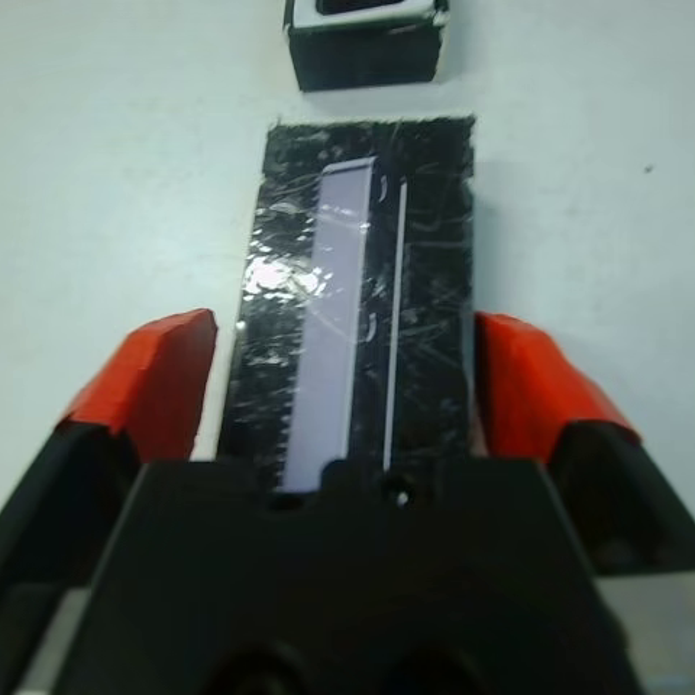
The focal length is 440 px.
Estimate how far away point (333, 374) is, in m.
0.10
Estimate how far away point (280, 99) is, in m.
0.16
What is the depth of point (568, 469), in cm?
7.6
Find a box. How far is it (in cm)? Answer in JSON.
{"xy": [348, 44], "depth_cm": 13.5}
